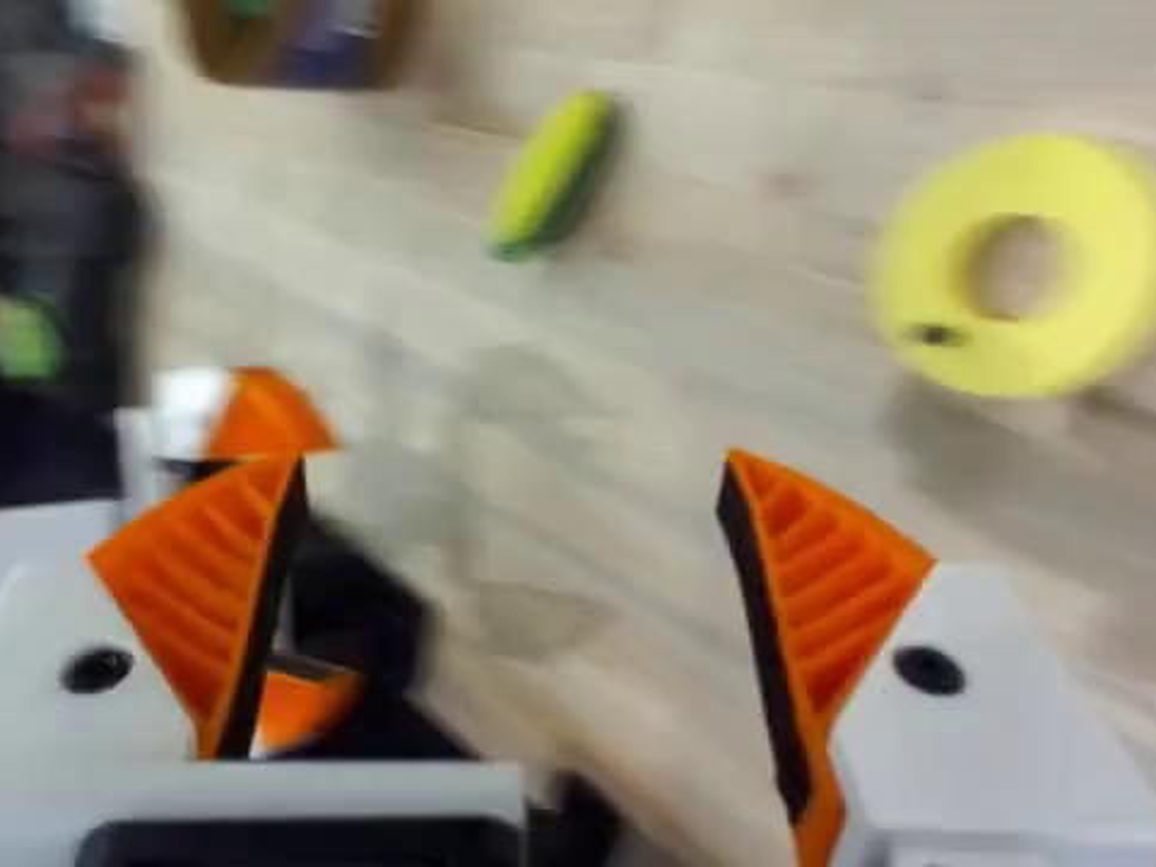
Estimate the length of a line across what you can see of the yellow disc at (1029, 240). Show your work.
Real size ~ 8.8 cm
Edges: (1029, 136), (1029, 396)
Size in pixels = 396 - 136 = 260 px
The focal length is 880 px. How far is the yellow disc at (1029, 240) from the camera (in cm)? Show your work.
Depth = focal length * real size / size in pixels = 880 * 8.8 / 260 = 29.8 cm
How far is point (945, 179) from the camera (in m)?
0.317
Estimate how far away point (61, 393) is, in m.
0.870
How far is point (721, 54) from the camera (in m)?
0.393
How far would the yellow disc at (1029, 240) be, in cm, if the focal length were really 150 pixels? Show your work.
Depth = focal length * real size / size in pixels = 150 * 8.8 / 260 = 5.1 cm
